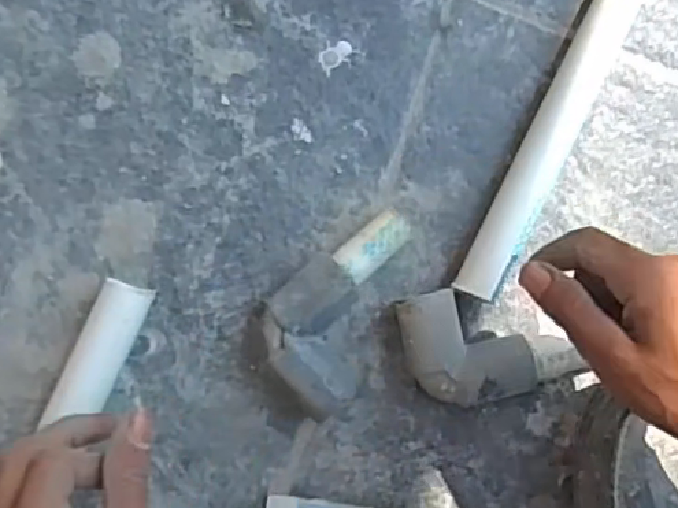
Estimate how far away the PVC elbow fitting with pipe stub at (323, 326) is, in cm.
42.2
